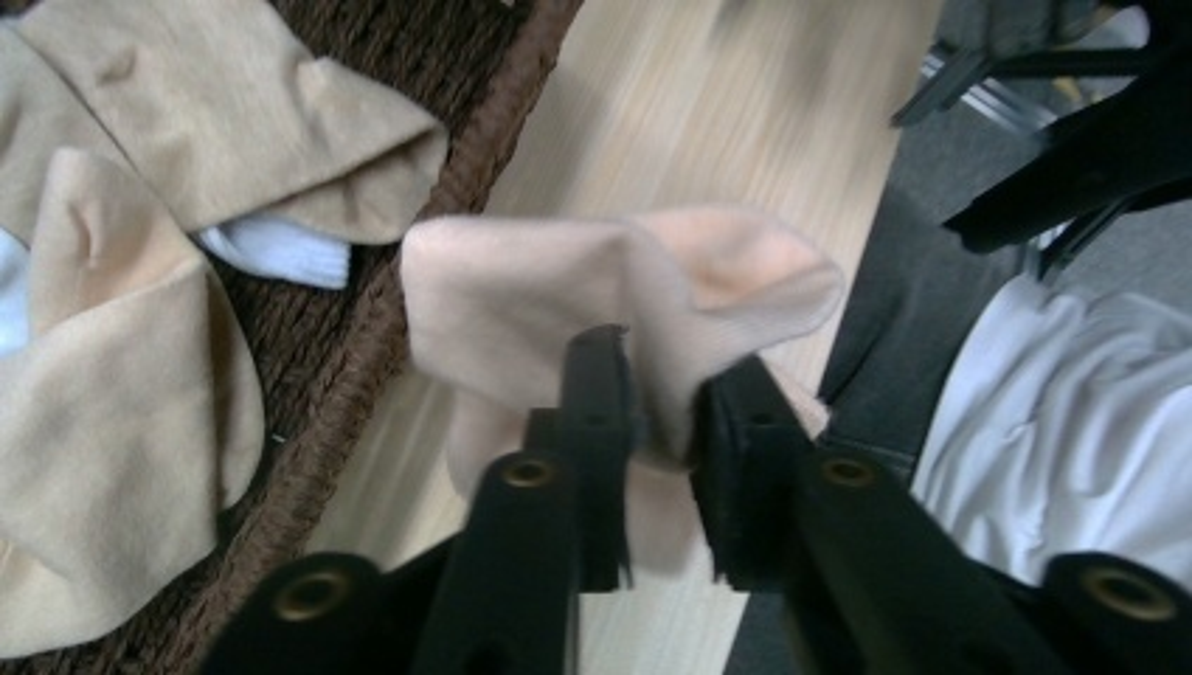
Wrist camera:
What gripper opening do I need for the white sock at (260, 243)? (in centimeters) Digits only.
2.1
Which would the camera see as farther away: the white sock at (260, 243) or the beige sock at (130, 392)?
white sock
